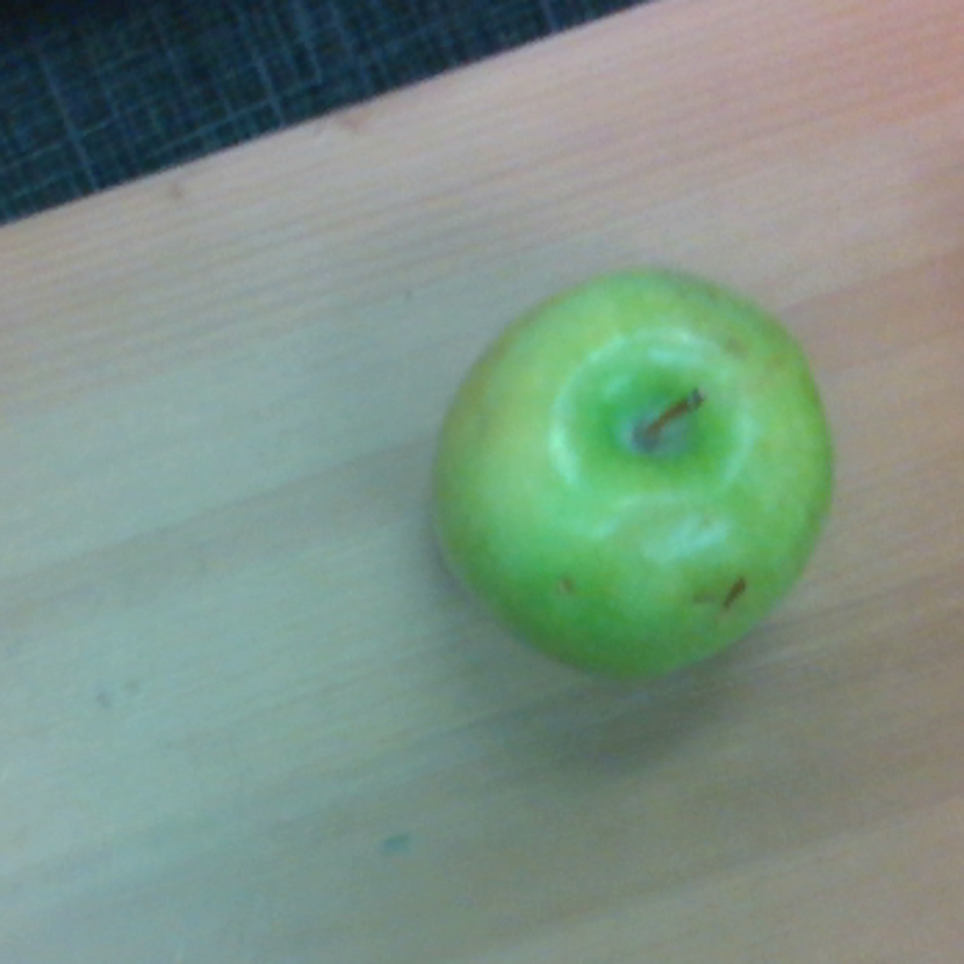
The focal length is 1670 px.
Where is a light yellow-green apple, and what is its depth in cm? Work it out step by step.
Pixel: (635, 472)
Edge pixels: (500, 340), (777, 599)
Span in the image = √((777 - 500)² + (599 - 340)²) = 379 px
Actual span ≈ 6.5 cm
Depth = focal length × actual span / span in the image = 1670 × 6.5 / 379 = 28.6 cm
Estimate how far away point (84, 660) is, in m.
0.335
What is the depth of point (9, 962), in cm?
33.1
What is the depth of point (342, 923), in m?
0.331
